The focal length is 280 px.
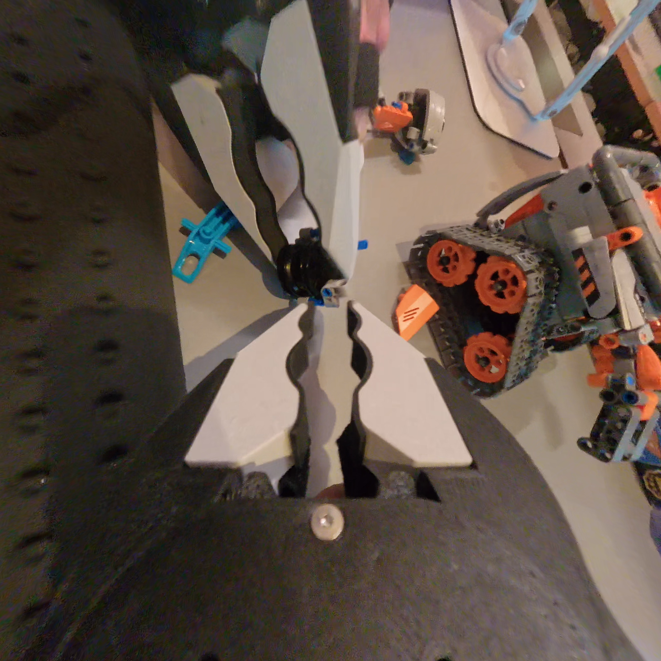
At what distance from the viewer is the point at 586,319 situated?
17.0cm

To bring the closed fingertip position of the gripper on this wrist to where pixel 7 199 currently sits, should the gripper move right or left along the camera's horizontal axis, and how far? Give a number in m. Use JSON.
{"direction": "left", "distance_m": 0.134}

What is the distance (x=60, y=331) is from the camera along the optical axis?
0.112 meters

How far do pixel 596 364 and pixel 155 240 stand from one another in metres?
0.246

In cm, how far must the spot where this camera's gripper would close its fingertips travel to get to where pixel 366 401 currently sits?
8.3

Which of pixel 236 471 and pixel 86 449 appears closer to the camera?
pixel 236 471

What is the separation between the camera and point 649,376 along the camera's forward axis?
13.4 cm

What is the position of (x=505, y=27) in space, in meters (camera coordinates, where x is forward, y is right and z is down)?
(0.412, 0.260, -0.451)

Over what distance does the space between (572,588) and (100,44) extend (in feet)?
0.885

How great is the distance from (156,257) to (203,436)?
0.353 feet

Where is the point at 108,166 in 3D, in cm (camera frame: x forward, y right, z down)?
(13.4, -10.7, -7.9)

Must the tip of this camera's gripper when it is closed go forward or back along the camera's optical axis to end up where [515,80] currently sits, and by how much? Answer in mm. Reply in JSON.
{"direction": "forward", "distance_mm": 217}

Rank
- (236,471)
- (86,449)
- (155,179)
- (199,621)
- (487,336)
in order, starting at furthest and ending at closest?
(487,336), (155,179), (86,449), (236,471), (199,621)

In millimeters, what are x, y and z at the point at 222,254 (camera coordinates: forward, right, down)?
(167, -65, -46)

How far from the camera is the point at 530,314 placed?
0.161 metres

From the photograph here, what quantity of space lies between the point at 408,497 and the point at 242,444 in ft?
0.127

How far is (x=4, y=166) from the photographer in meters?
0.117

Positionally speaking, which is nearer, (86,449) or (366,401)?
(366,401)

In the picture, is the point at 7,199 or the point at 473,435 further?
the point at 7,199

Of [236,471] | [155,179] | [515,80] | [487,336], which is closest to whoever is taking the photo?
[236,471]

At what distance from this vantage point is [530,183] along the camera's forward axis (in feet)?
0.550

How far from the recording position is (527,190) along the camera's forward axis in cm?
18.2

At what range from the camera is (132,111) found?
14.7 cm

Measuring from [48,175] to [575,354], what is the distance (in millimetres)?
433

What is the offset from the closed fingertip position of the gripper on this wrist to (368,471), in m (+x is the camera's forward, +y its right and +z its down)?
(0.011, 0.022, 0.098)

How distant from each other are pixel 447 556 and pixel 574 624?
0.056 ft

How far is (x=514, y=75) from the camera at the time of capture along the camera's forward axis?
0.372 m
